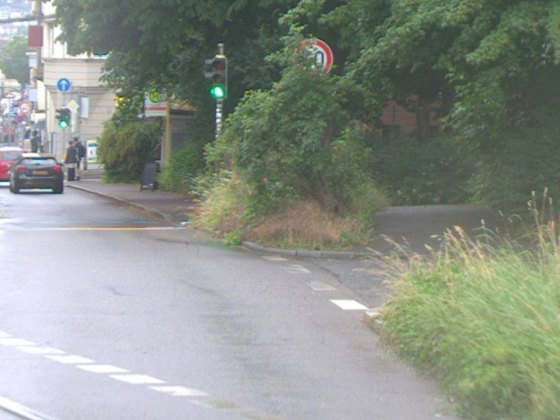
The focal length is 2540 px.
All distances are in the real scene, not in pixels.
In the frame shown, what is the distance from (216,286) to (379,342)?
19.7ft

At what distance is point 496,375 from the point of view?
1338 cm

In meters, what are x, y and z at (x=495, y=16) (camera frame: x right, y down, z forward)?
(2.59, -2.32, 30.87)

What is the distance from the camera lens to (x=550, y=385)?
42.9ft

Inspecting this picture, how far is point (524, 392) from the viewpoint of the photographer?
13194mm

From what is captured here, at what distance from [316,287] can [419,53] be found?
11360 mm

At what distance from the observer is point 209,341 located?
17.8 meters

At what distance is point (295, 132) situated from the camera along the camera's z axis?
113ft

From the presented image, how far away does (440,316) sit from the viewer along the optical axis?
683 inches

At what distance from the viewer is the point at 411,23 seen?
98.1ft

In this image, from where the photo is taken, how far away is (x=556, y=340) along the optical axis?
13456 millimetres

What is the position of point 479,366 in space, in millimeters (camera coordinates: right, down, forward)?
(1160, 907, 14909)

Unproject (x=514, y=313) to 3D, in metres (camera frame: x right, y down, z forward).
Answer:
(1.36, 0.60, 14.84)

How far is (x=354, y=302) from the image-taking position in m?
22.3
